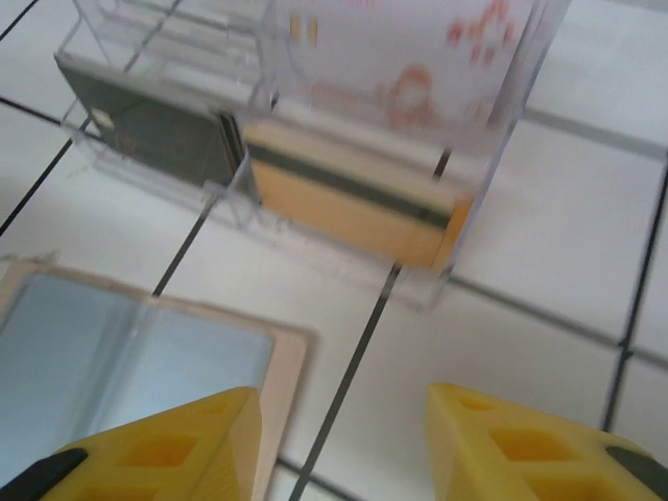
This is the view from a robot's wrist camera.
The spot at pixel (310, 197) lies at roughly 0.177 m from the camera.
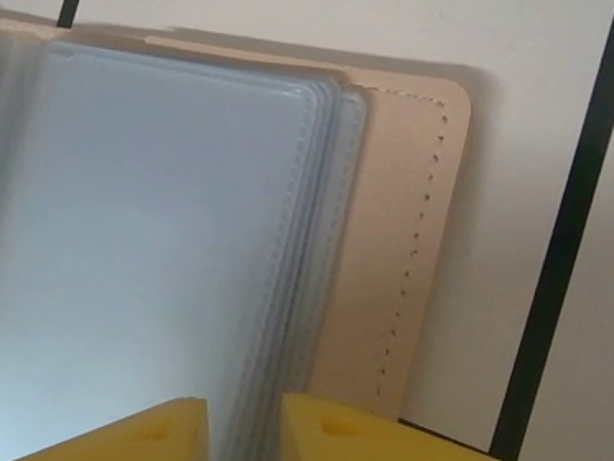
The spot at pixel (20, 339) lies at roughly 0.115 m from the camera.
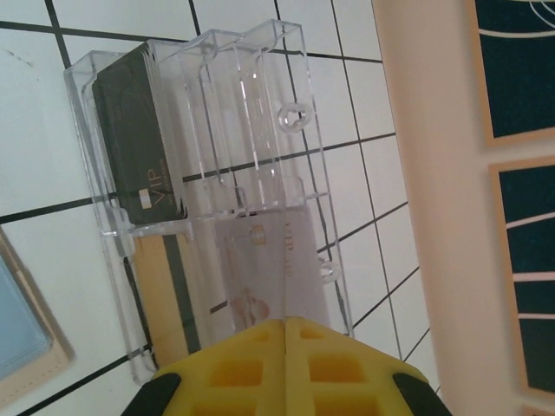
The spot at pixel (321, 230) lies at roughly 0.351 m from the camera.
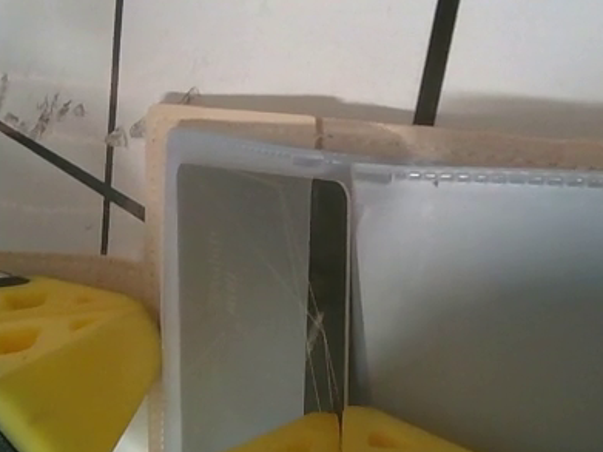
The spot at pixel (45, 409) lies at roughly 0.123 m from the camera.
